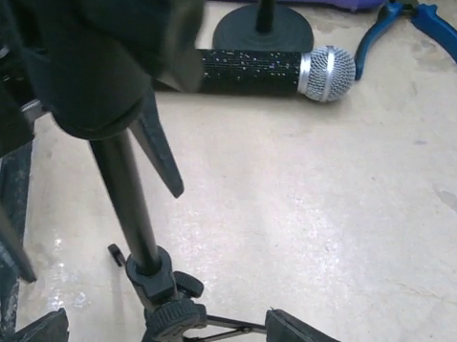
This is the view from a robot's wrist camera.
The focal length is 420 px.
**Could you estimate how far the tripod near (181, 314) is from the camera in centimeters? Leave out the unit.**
18.6

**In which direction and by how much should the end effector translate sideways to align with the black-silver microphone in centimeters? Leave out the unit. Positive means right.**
13.5

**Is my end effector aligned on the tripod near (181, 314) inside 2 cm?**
nope

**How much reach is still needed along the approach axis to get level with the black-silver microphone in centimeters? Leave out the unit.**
28.6

